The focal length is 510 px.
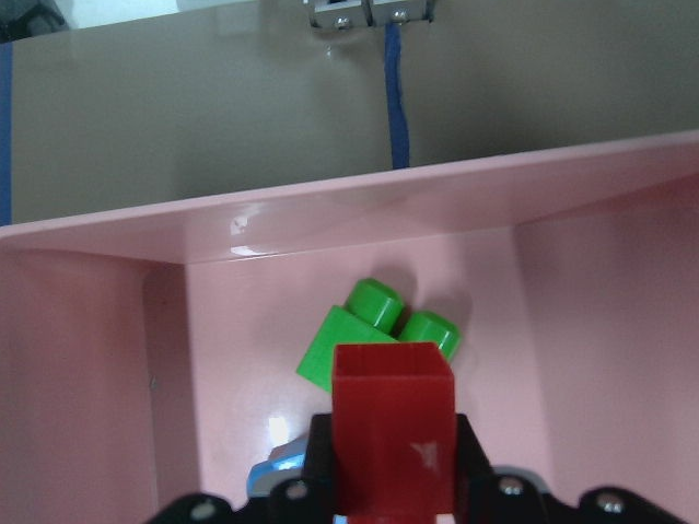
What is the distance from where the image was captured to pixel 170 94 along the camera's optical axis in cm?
30.4

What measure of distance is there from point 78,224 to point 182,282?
0.347 ft

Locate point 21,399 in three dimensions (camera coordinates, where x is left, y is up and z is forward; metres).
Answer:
(0.133, -0.056, 0.206)

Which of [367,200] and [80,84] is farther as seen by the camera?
[80,84]

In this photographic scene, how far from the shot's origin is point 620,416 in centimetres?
25.0

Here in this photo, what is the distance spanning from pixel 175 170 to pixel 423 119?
146 mm

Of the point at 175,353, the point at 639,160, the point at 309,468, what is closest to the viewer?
the point at 309,468

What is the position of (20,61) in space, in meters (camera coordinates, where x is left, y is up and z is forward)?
(0.210, 0.128, 0.322)

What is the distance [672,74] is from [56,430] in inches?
13.53

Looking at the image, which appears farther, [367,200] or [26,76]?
[26,76]

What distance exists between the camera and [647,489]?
245mm

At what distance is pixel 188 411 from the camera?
0.283 meters

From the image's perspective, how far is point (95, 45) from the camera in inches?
12.39

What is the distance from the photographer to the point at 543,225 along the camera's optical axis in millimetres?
263

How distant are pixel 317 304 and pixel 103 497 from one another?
0.140 m

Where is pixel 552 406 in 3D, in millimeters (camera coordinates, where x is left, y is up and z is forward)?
(-102, -73, 255)

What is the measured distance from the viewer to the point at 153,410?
287 millimetres

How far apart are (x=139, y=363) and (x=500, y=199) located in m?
0.210

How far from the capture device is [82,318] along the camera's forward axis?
0.245 m

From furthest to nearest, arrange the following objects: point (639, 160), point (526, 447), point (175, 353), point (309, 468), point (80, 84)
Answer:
point (80, 84)
point (175, 353)
point (526, 447)
point (639, 160)
point (309, 468)

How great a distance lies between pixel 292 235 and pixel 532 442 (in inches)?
6.21

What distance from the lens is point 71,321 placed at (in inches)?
9.38

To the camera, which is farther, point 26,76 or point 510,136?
point 26,76
